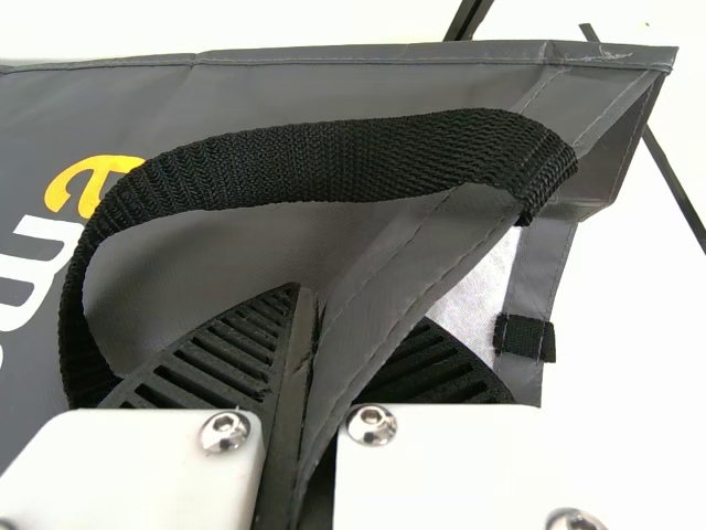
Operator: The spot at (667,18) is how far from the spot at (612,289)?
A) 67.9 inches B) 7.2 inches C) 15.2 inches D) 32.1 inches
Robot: C
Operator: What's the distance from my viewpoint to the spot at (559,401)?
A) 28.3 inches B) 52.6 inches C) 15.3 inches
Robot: C
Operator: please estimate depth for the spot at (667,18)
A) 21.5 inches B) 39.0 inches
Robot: A
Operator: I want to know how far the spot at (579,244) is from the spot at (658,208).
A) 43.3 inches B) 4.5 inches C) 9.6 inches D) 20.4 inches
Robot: B
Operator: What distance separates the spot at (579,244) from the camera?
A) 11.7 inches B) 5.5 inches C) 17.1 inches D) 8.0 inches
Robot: C
